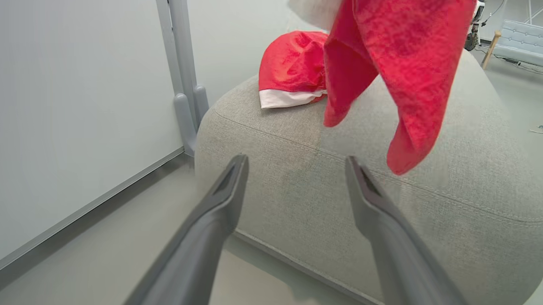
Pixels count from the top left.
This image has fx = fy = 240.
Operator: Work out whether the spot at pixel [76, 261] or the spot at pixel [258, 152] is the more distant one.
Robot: The spot at pixel [76, 261].
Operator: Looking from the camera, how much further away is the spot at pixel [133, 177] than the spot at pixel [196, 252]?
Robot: About 0.57 metres.
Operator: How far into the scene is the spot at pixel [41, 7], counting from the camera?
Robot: About 0.38 metres.
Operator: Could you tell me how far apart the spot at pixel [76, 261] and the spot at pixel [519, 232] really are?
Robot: About 0.76 metres.
